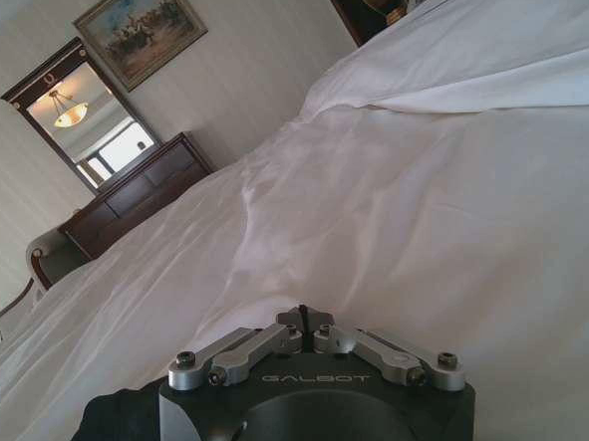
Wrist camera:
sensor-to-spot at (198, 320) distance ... 0.34 meters
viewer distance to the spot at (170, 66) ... 3.04 meters
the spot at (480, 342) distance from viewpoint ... 0.14 meters
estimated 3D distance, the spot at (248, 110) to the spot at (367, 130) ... 2.92 meters
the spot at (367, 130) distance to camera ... 0.45 meters
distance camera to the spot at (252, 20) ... 3.07 meters
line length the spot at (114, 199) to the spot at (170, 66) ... 1.15 meters
